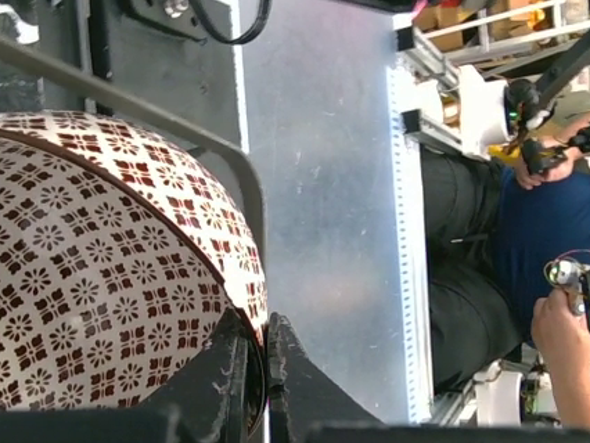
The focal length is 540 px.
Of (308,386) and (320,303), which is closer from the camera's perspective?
(308,386)

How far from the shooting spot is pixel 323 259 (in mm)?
505

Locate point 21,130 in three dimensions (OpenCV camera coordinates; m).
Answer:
(-0.064, -0.021, 0.123)

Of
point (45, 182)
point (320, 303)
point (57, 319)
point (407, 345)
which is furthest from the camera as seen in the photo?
point (407, 345)

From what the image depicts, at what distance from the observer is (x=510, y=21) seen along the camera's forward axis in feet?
10.751

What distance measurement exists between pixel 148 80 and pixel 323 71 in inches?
9.89

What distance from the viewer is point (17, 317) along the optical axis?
0.632 ft

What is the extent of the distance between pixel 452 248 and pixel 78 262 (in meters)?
0.897

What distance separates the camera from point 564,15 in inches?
124.57

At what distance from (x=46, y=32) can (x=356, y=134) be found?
14.74 inches

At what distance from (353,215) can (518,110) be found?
0.510 metres

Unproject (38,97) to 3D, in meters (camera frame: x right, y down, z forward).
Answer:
(-0.124, -0.059, 0.257)

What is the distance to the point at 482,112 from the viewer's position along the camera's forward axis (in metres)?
0.953

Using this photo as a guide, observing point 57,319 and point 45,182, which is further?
point 57,319

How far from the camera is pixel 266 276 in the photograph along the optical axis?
419 millimetres

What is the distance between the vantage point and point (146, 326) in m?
0.189

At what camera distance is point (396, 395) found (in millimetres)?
649

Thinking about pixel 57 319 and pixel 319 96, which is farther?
pixel 319 96

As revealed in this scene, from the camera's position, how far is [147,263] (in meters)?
0.187

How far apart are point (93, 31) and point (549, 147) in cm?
83.8

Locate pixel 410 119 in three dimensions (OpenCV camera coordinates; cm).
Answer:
(15.4, -13.5, 74.1)

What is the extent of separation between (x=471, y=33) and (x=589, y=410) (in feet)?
10.414

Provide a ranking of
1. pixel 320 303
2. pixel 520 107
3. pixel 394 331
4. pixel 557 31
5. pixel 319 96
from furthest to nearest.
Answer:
pixel 557 31
pixel 520 107
pixel 394 331
pixel 319 96
pixel 320 303
